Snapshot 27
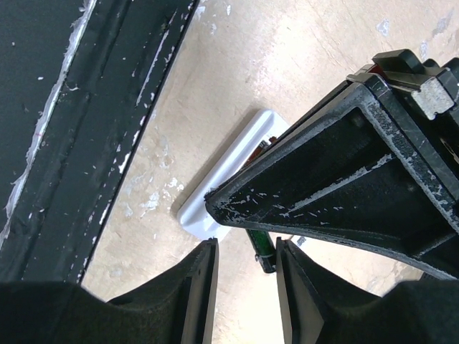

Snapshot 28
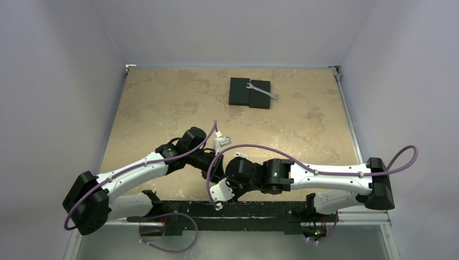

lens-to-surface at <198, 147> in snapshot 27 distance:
27.7cm
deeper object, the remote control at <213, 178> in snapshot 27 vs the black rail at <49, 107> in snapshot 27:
the remote control
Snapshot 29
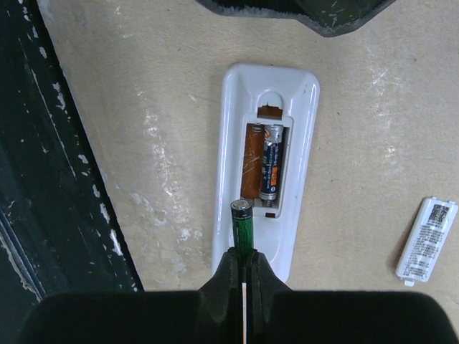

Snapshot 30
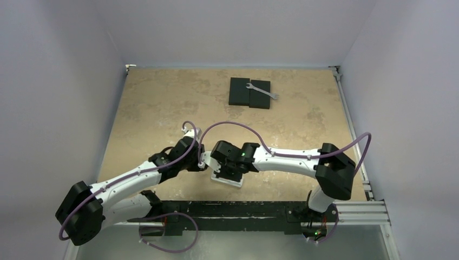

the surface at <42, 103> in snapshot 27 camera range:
22.2cm
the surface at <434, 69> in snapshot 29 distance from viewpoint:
15.7cm
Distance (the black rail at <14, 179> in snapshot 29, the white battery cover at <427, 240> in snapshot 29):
25.7cm
